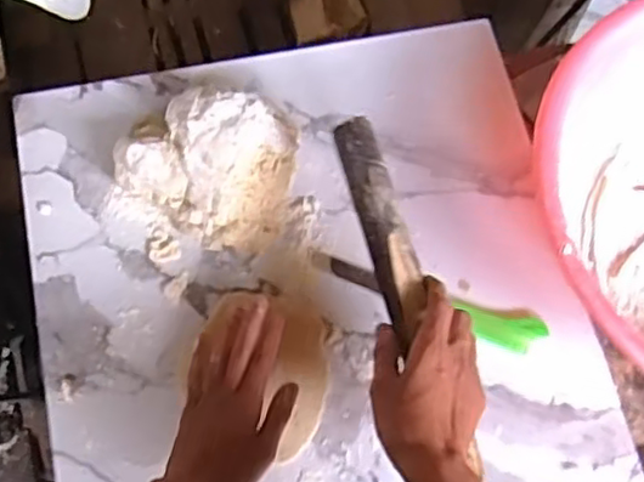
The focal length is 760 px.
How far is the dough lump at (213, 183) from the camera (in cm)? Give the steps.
Edge pixels: (105, 212), (293, 212)
True span ~ 17.3 cm
Apparent span = 293 - 105 = 188 px
Depth = focal length * true span / apparent span = 760 * 17.3 / 188 = 69.9 cm
